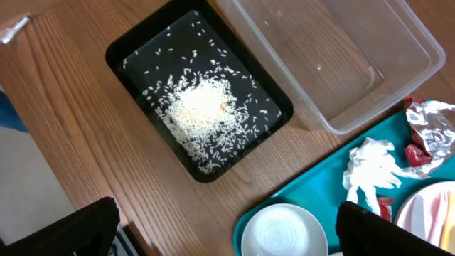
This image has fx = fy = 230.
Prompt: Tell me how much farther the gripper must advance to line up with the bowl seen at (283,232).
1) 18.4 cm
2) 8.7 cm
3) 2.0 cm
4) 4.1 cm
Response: 1) 18.4 cm

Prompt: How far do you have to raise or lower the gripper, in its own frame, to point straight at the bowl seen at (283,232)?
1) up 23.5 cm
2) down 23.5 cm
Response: 2) down 23.5 cm

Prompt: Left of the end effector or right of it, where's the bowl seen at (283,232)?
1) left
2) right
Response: 2) right

